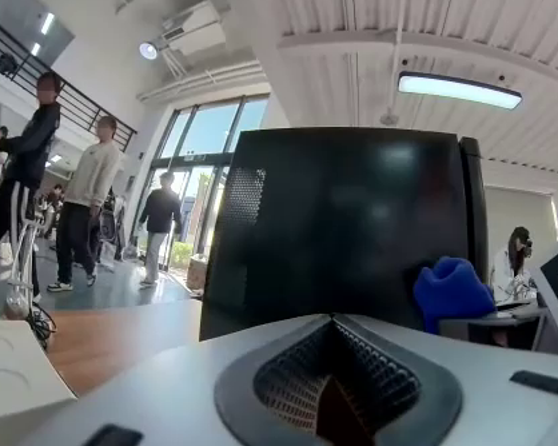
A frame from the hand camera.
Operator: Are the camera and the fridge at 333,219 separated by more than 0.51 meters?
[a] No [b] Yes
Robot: a
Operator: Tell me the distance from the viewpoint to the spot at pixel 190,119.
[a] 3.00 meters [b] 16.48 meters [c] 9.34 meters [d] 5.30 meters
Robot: d
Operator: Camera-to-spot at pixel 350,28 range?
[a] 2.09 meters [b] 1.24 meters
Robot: b
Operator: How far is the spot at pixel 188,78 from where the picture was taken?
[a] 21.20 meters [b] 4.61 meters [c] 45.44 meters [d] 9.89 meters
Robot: b
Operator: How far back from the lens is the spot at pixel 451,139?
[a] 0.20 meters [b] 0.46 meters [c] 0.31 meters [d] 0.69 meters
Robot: a
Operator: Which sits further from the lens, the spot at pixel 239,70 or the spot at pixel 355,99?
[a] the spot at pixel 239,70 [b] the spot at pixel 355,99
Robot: a
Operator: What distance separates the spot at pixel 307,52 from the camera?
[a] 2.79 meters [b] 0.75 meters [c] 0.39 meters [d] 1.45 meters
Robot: d
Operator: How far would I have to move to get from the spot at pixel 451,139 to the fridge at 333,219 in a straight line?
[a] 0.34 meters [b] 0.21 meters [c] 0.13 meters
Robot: b
